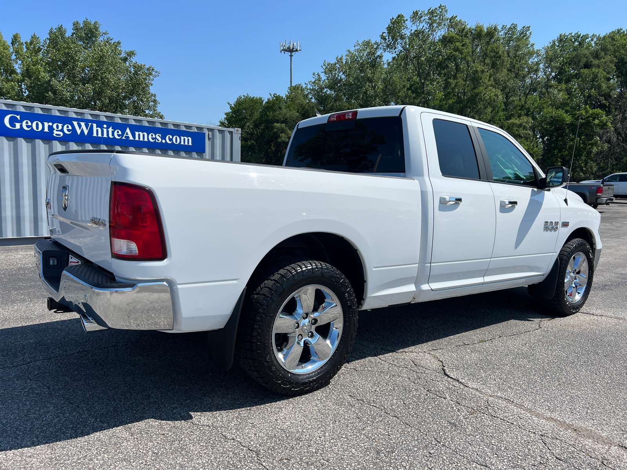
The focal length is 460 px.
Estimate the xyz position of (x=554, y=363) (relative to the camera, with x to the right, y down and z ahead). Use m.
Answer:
(1.92, 1.02, 3.64)

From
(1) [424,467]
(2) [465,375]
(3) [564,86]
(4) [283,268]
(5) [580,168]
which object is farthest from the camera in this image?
(3) [564,86]

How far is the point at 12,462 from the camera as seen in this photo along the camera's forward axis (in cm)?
215

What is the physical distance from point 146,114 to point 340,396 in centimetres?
4367

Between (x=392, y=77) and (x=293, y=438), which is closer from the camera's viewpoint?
(x=293, y=438)

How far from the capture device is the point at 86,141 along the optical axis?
1044 cm

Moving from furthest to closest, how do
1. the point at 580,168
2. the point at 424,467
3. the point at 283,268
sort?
the point at 580,168 > the point at 283,268 > the point at 424,467

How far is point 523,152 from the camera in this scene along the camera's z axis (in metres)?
4.54

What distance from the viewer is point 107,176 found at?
238 centimetres

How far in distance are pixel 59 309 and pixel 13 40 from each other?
5530cm

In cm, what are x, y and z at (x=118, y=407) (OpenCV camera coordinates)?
(-115, 102, 270)

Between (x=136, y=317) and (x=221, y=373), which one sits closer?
(x=136, y=317)

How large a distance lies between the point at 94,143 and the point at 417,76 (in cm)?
3370

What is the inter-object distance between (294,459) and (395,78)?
1823 inches

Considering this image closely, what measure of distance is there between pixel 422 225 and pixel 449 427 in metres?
1.45

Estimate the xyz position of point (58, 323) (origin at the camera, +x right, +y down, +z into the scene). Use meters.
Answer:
(-2.37, 0.82, 4.27)

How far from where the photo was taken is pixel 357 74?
47.4 m

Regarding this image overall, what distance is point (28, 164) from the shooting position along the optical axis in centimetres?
1002

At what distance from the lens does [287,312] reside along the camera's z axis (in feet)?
9.50

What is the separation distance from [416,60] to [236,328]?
40332 mm

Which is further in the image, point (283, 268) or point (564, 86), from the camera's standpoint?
point (564, 86)

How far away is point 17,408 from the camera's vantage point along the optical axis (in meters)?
2.65

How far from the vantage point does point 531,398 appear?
3004 mm
